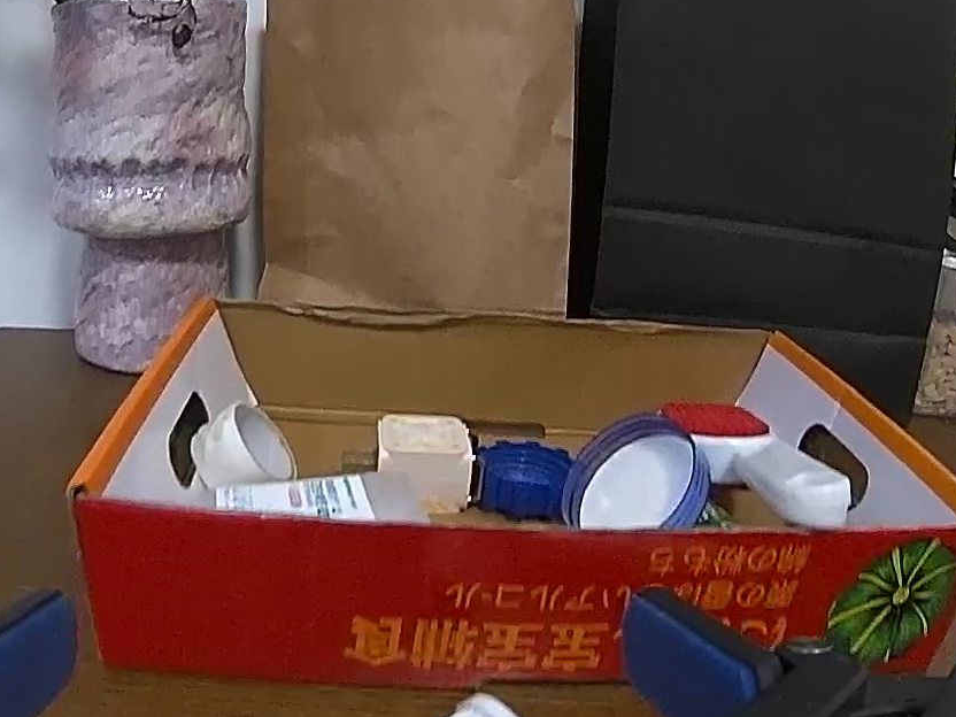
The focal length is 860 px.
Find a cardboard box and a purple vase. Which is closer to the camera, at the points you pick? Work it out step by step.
Cardboard box: at (461, 600), depth ≈ 25.9 cm
Purple vase: at (148, 148), depth ≈ 47.6 cm
Comparison: 25.9 < 47.6
Closer: cardboard box
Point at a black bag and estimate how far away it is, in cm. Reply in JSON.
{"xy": [768, 113], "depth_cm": 46.2}
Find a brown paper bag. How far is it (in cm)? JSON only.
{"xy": [416, 128], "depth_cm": 52.3}
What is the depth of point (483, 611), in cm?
26.1
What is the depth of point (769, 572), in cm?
25.4
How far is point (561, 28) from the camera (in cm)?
50.4
